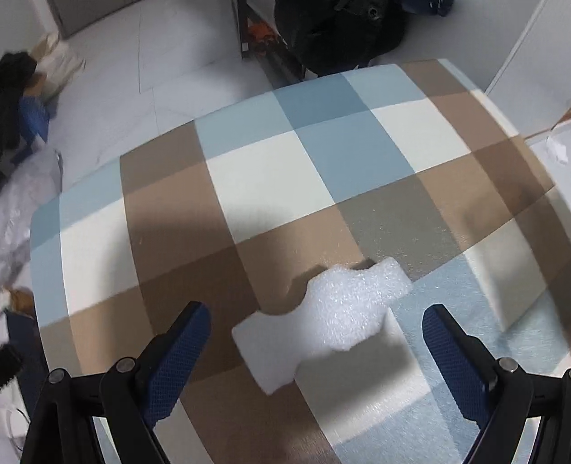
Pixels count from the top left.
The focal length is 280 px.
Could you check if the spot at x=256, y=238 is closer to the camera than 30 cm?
Yep.

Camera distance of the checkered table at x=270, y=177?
17.1 cm.

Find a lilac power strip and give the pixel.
Lilac power strip not visible.

